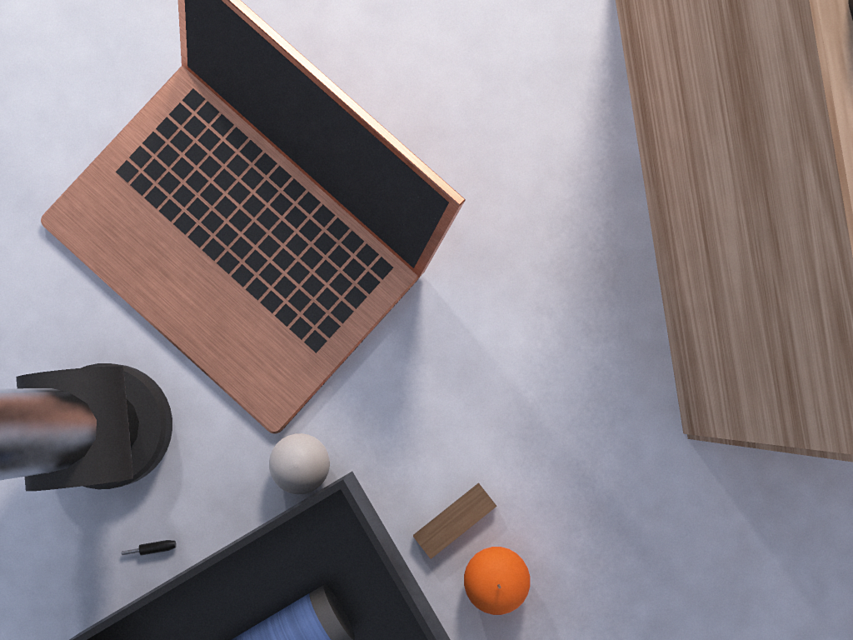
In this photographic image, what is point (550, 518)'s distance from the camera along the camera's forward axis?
1.10 meters

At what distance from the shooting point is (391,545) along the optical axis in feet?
3.48

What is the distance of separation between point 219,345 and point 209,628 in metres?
0.27

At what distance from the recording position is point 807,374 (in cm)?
72.1

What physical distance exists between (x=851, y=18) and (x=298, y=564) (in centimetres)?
70.6

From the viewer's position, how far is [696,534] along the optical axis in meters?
1.09

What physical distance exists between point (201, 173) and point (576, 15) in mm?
400

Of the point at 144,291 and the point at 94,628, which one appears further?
the point at 144,291

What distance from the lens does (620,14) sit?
3.673 ft

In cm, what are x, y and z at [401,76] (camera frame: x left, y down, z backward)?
(2.5, -24.0, -112.7)

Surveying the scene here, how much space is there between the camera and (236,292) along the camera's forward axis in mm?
1100

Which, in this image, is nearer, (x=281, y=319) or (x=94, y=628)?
(x=94, y=628)

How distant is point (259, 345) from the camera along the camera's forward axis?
3.596ft

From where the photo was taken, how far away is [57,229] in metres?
1.10

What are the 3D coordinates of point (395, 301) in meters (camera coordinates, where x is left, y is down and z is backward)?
(0.030, -0.018, -1.099)

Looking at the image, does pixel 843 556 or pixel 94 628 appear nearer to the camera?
pixel 94 628

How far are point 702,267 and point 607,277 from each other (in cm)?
17.9
